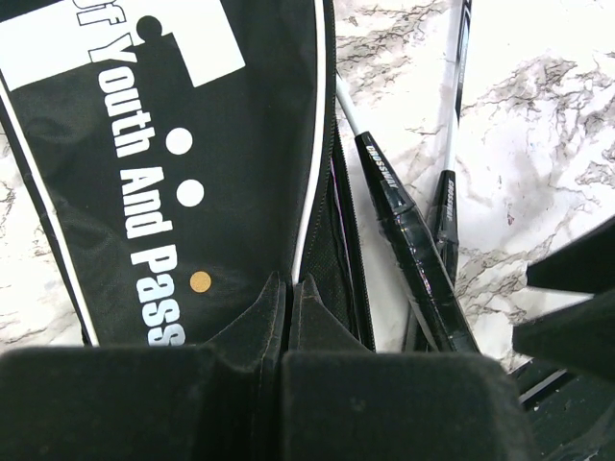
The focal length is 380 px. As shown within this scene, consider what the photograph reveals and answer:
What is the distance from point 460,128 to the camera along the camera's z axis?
27.2 cm

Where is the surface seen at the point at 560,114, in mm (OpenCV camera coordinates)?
(206, -99, 306)

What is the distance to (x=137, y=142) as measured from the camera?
6.68 inches

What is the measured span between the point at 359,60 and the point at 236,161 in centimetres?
12.9

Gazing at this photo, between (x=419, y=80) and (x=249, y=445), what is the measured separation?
26.0 centimetres

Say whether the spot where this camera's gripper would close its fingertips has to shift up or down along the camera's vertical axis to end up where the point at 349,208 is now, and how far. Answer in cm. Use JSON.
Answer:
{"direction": "up", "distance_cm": 3.3}

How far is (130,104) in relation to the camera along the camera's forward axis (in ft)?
0.555

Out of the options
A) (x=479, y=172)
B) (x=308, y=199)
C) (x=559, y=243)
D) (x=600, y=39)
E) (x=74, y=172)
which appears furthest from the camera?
(x=600, y=39)

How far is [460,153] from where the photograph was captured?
0.271 meters

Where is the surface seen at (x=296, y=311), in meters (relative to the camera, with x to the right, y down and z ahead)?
(-0.004, 0.021, 0.104)

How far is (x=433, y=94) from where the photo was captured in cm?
26.5

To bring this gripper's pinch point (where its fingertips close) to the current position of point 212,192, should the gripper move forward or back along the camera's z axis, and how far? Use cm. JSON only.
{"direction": "forward", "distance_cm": 2.2}

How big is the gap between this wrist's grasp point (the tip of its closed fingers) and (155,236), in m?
0.070

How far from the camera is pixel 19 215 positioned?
0.182 meters

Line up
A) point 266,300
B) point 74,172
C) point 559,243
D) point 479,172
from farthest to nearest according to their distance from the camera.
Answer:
point 559,243, point 479,172, point 74,172, point 266,300

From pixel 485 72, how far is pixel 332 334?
0.900ft

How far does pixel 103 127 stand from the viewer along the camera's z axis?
169mm

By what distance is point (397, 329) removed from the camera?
0.819 ft

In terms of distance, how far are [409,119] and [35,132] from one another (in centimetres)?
21.5

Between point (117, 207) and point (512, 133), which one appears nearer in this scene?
point (117, 207)

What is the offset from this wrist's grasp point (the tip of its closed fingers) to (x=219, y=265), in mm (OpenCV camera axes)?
(-35, -5, 22)

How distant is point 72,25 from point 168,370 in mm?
196

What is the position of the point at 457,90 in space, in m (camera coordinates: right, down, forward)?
(0.108, -0.105, 0.272)

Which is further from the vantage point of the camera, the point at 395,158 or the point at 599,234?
the point at 395,158

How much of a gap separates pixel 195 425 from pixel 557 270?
21.5cm

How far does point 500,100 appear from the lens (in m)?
0.285

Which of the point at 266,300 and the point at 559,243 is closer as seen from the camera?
the point at 266,300
